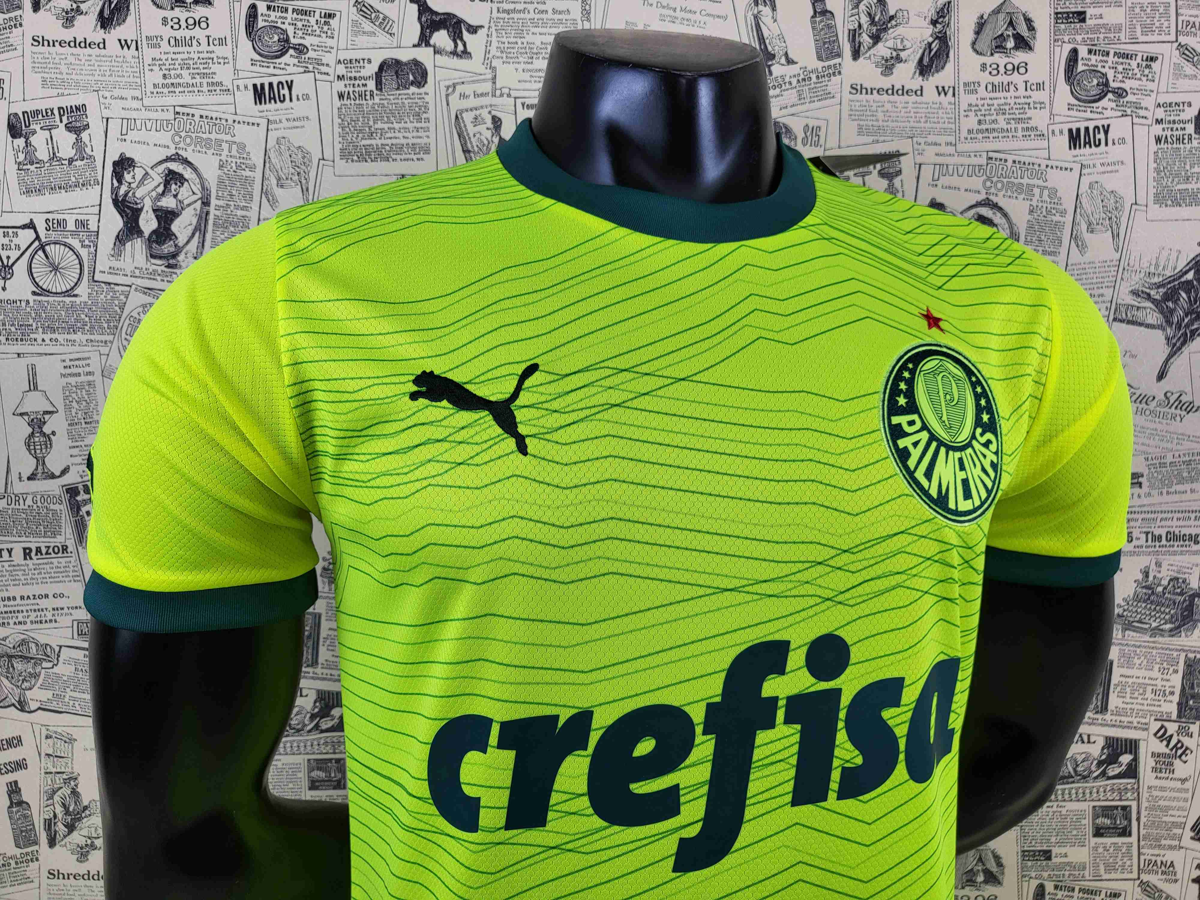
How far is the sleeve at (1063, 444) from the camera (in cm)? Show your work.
Opposite edges: (1057, 266), (1013, 583)
Actual span ~ 19.9 cm
Span in the image = sqrt((1057 - 1013)**2 + (583 - 266)**2) = 320 px
Focal length ~ 900 px
Depth = focal length * actual span / span in the image = 900 * 19.9 / 320 = 56.0 cm
